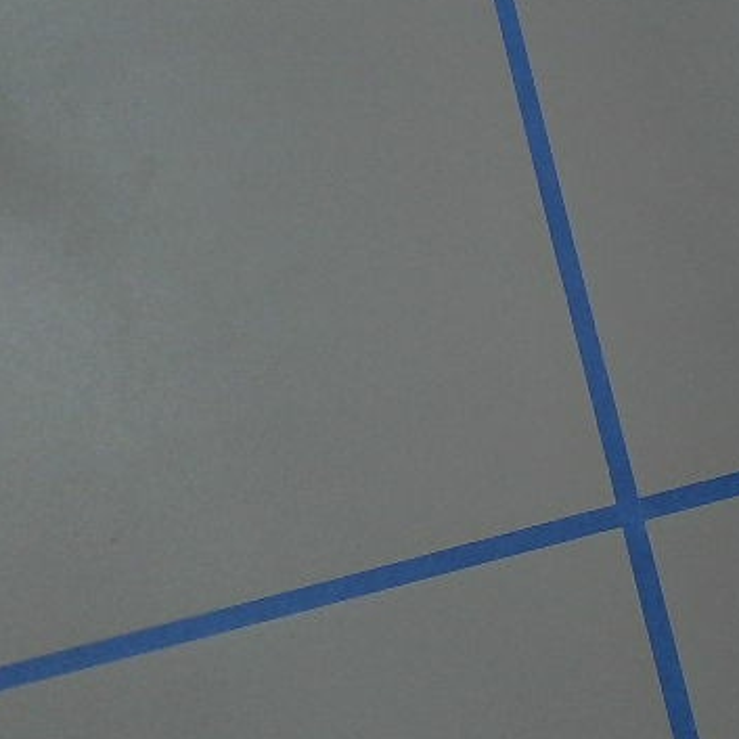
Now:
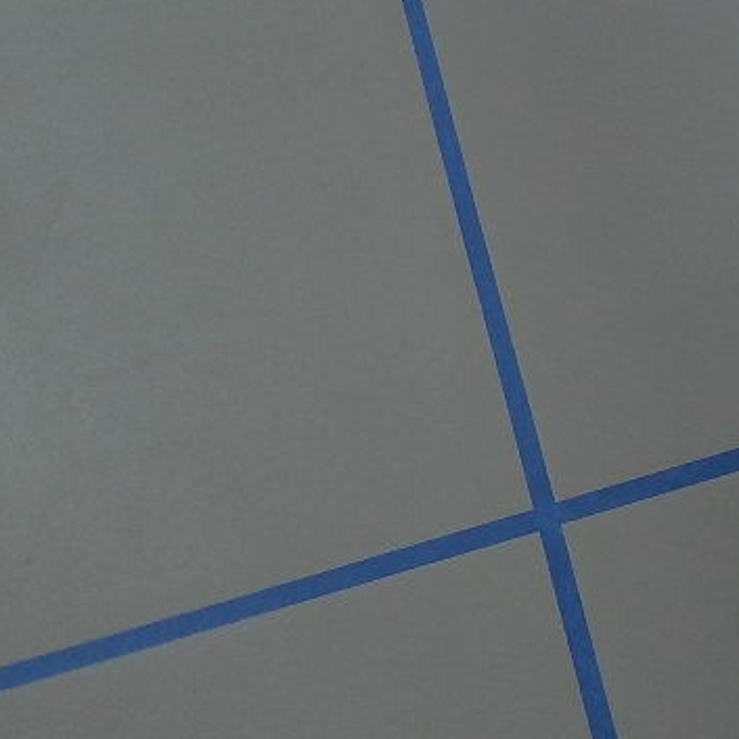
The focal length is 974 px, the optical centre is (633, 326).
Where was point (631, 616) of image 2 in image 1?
[715, 617]
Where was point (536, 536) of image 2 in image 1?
[619, 532]
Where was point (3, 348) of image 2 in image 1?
[89, 326]
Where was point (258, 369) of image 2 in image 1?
[341, 353]
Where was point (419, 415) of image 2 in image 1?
[502, 404]
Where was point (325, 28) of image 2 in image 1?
[410, 7]
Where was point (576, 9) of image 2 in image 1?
out of view
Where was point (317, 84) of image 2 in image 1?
[401, 65]
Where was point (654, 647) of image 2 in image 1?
out of view
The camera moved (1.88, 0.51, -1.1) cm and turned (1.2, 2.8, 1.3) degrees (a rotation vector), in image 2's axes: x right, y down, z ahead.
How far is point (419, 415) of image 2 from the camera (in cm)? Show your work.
Match in image 1: (502, 404)
Lens distortion: small
Corrected for the turn = (502, 404) rotated by (-1.2, -2.8, -1.3) degrees = (455, 429)
Shift in x = 455 − 419 = 36 px
Pixels from centre = 455 − 633 = -178 px
Depth = (focal length × move right − pixels from centre × move ahead) ÷ shift = (974 × 1.88 − (-178) × (-1.1)) ÷ 36 = (1831.12 − 195.8) ÷ 36 = 1635.32 ÷ 36 = 45.4 cm
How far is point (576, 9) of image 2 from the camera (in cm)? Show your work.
Match in image 1: out of view, so can't triangulate
Estimated depth ≈ 51.0 cm
